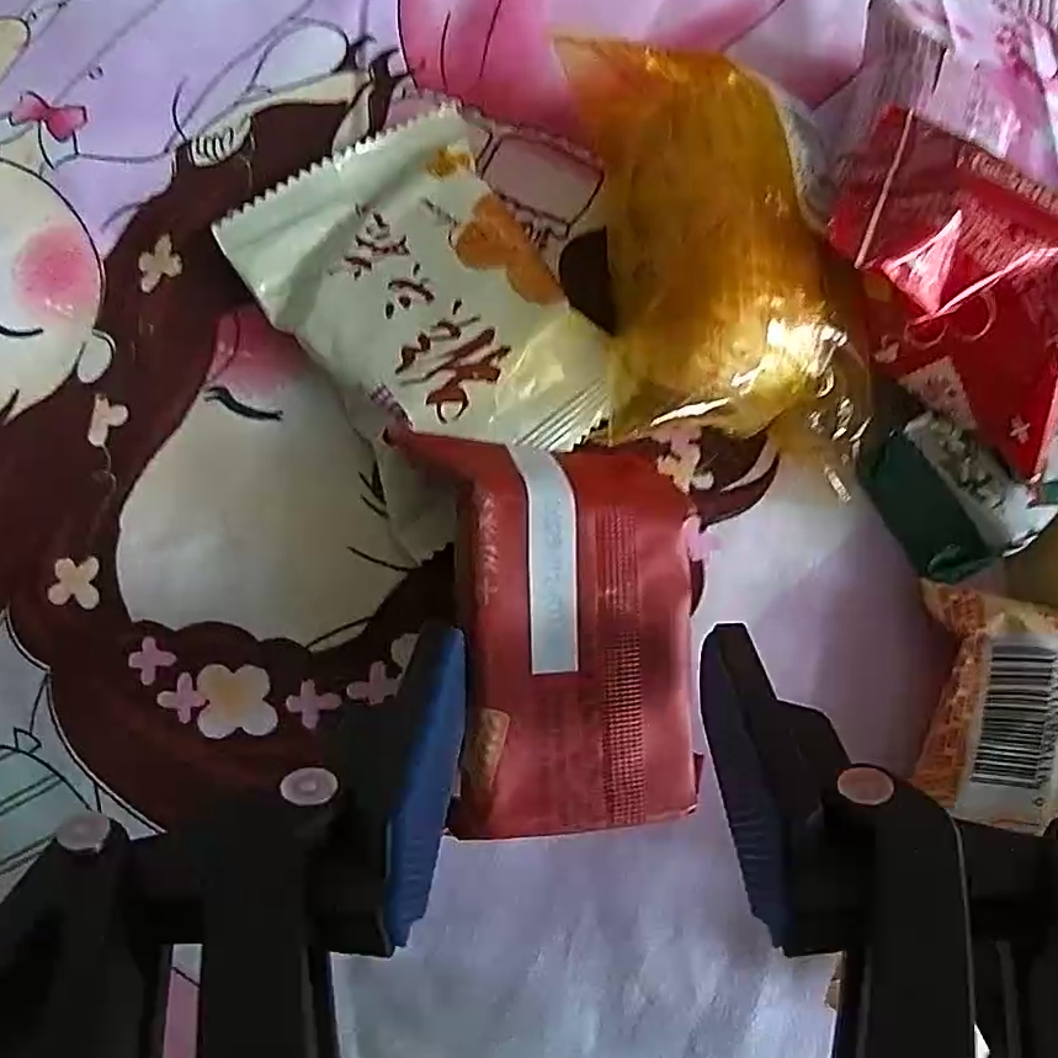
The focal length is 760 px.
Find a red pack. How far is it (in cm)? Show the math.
Location: (569, 548)
Opposite edges: (541, 451), (588, 829)
Span in pixels = √((588 - 541)² + (829 - 451)²) = 381 px
Physical span ≈ 6.6 cm
Depth = focal length × physical span / span in pixels = 760 × 6.6 / 381 = 13.2 cm
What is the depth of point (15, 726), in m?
0.12
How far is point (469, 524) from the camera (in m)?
0.12
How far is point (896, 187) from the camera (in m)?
0.13
